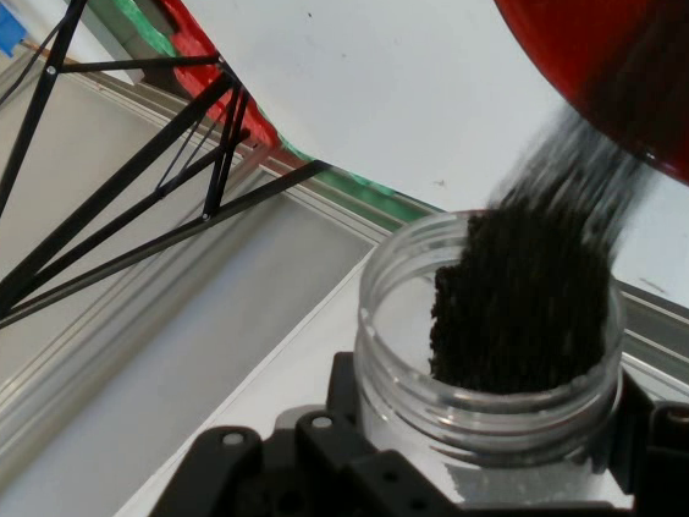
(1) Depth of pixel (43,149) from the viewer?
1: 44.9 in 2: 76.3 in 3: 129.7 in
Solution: 2
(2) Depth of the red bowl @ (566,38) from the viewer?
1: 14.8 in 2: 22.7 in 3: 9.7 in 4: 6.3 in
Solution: 3
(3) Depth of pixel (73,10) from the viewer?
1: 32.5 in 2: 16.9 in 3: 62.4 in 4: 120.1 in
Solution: 1
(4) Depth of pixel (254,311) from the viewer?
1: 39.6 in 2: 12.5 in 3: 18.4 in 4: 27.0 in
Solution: 1
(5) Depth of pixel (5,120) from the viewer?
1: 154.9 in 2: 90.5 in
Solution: 2
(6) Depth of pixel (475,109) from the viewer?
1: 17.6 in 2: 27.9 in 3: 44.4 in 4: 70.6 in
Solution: 1
